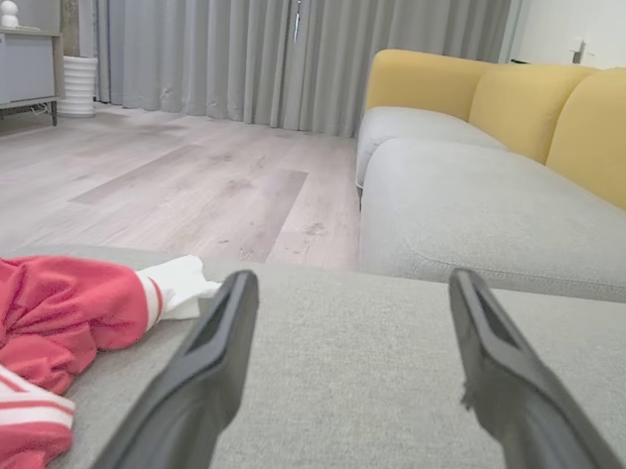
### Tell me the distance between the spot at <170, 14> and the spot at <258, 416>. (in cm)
384.7 cm.

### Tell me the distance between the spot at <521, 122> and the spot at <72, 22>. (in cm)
266.5 cm.

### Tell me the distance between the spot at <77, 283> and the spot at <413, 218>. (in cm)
57.7 cm.

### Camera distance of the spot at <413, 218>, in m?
0.794 m.

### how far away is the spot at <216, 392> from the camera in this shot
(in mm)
77 mm.

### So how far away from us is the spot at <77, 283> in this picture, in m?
0.312 m.

